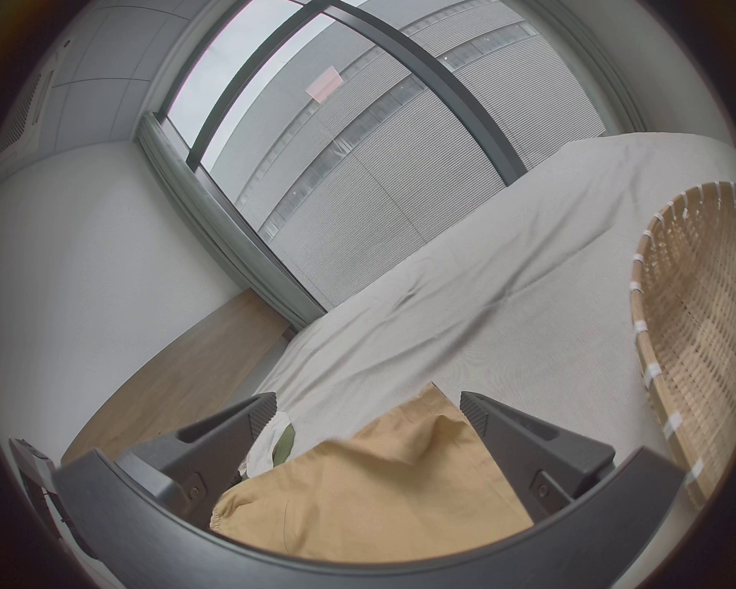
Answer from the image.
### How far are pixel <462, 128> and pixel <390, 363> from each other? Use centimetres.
111.3

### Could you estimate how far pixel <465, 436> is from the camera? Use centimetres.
15.3

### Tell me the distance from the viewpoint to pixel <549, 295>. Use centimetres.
20.5

